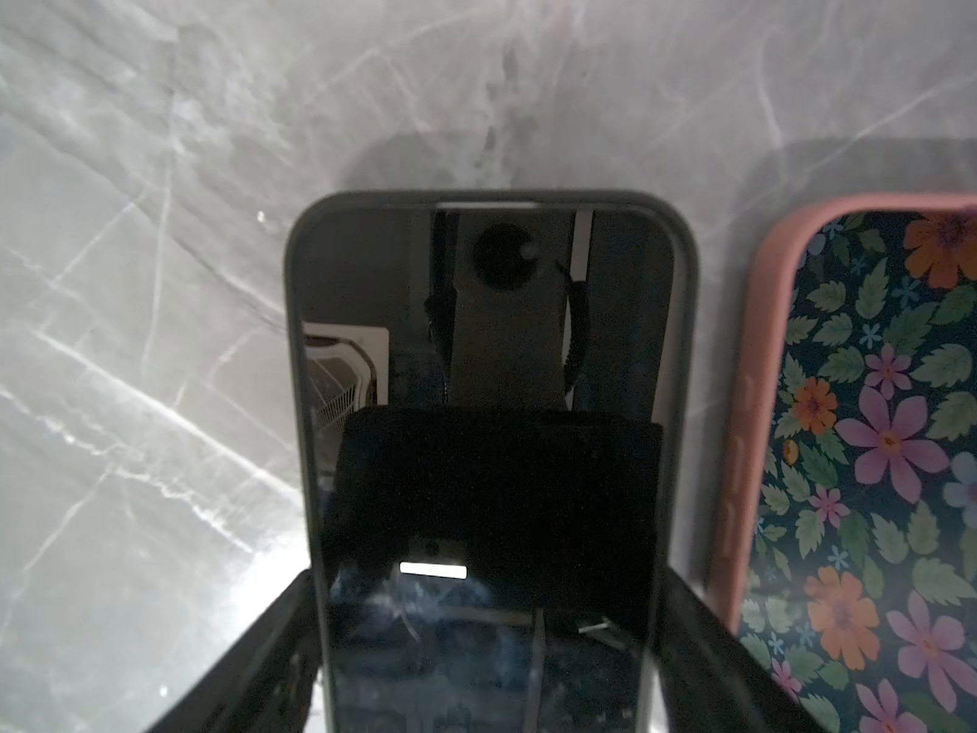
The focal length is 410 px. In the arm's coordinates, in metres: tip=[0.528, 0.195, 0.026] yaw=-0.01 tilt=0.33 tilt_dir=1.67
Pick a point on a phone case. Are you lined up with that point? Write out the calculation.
Phone case: pixel (875, 566)
Where the gripper would land: (475, 588)
Error right in the image: about 0.090 m
Error up in the image: about 0.007 m
Image right, in the arm's axes = (cos(yaw), sin(yaw)) = (cos(-0.01), sin(-0.01)) = (1.000, -0.010)
Image up, in the arm's axes = (-sin(yaw), cos(yaw)) = (0.010, 1.000)
Move = error right * image right + error up * image up = 0.090 * (1.000, -0.010) + 0.007 * (0.010, 1.000) = (0.090, 0.006) m
New position = tip + move = (0.528, 0.195) + (0.090, 0.006) = (0.618, 0.201) m
Length of the move = sqrt(0.090^2 + 0.006^2) = 0.090 m
Lined up (within 0.02 m)? 0.090 >= 0.02, so no
